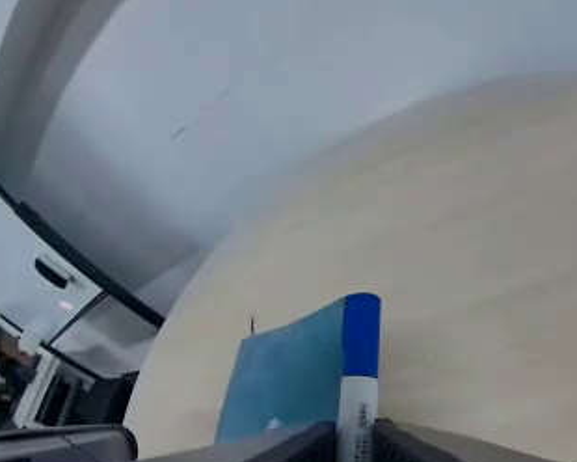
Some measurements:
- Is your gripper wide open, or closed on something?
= Closed on something
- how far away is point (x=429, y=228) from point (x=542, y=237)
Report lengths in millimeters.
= 113
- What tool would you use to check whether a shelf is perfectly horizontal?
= A spirit level
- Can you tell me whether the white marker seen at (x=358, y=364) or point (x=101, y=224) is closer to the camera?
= white marker seen at (x=358, y=364)
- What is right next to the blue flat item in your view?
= A white marker with a blue cap is right next to the blue flat item.
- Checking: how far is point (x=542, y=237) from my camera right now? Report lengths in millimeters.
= 172
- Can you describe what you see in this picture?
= A wrist camera view shows a gripper holding a white and blue marker over a light wooden surface, with a blue flat item beside it and a pale wall behind.
